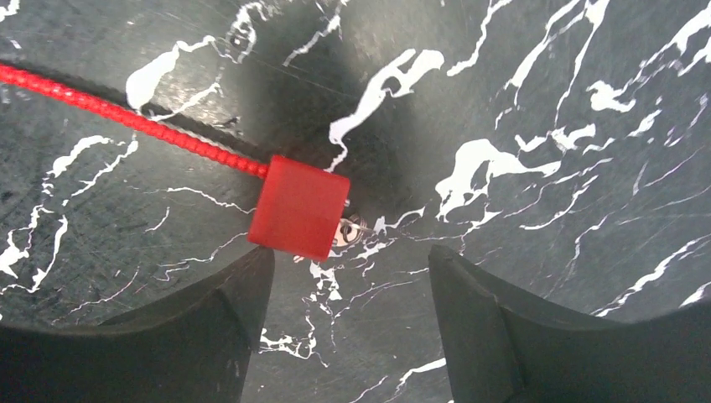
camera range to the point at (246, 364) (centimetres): 11.1
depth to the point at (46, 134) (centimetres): 13.1
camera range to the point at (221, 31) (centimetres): 12.3
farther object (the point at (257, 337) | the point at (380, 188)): point at (380, 188)
